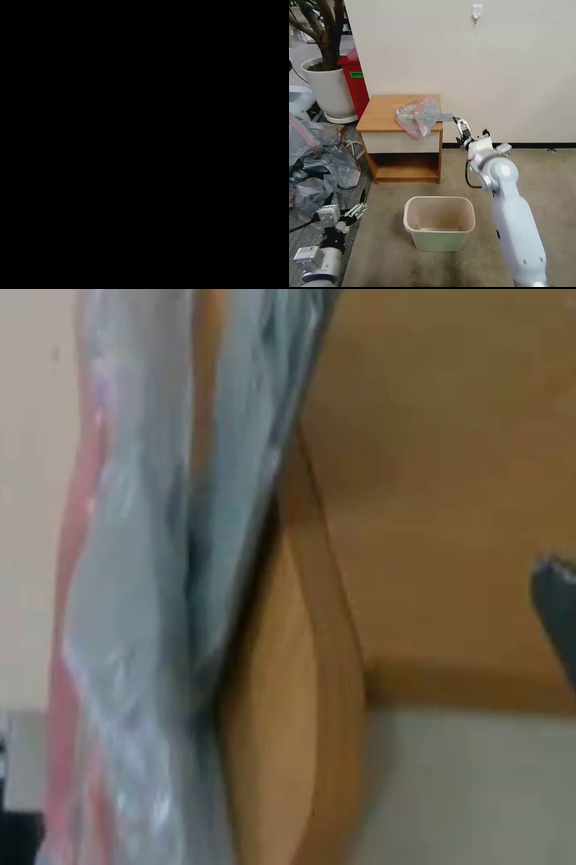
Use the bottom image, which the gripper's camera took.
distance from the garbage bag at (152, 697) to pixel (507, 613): 4 inches
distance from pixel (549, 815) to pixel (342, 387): 5 inches
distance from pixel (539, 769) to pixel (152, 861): 5 inches
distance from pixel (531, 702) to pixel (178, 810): 4 inches
